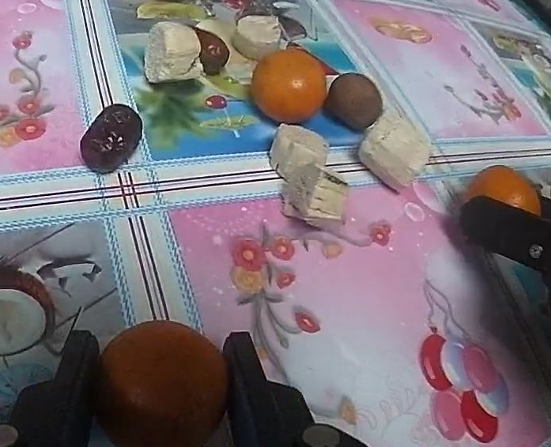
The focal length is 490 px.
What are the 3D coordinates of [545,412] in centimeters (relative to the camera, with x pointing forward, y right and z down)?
(16.5, 11.3, 7.3)

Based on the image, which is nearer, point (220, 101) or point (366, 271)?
point (366, 271)

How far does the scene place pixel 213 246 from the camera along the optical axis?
0.161 metres

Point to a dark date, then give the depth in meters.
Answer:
(110, 147), 0.156 meters

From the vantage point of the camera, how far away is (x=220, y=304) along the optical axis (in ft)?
0.490

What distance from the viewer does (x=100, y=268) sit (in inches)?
5.60

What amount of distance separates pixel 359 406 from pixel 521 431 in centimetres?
7.4

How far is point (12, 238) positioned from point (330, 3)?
0.245 meters

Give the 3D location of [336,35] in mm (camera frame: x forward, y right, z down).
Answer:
(269, 39, -108)

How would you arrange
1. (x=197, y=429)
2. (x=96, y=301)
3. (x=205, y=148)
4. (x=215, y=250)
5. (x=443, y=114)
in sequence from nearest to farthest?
(x=197, y=429)
(x=96, y=301)
(x=215, y=250)
(x=205, y=148)
(x=443, y=114)

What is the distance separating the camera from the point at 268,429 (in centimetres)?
8.5

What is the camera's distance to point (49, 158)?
0.160 metres

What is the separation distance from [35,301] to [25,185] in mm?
45

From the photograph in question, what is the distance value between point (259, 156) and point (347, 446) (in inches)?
5.17

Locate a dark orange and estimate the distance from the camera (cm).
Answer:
(161, 391), 9.8 cm

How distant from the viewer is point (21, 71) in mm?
181

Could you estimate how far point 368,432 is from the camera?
14.0 cm

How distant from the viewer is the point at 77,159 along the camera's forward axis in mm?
164

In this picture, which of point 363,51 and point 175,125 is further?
point 363,51
